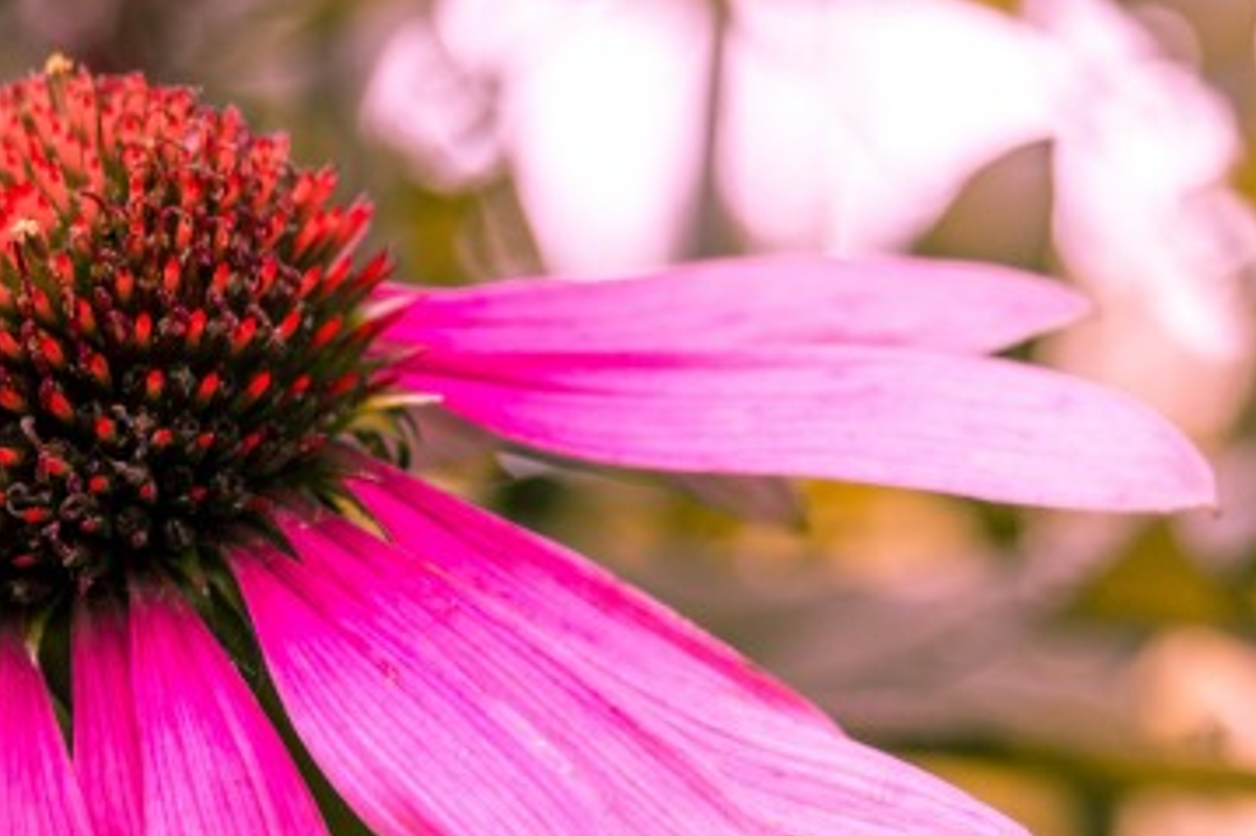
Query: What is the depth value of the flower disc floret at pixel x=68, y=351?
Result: Roughly 20.0 cm.
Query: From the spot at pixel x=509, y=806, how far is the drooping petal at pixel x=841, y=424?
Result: Around 2.4 cm, point to point.
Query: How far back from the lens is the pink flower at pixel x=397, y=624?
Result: Depth: 17.8 cm.
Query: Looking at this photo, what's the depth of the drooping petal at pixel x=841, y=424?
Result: 17.5 cm or so.
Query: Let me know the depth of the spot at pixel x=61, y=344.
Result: That's 19.9 cm.
